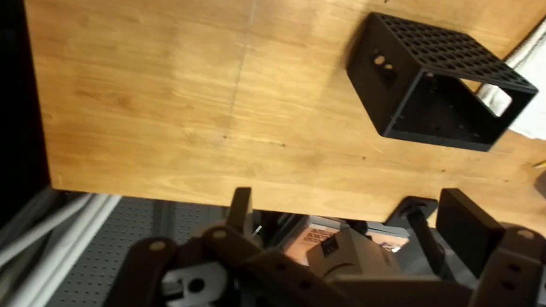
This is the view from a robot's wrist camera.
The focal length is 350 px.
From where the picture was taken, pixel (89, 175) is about 524 millimetres away.
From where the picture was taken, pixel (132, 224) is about 1154 millimetres away.
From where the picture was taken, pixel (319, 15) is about 393 millimetres away.
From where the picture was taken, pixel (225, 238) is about 114 millimetres away.
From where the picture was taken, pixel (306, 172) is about 560 millimetres away.
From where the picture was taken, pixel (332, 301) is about 76 millimetres away.
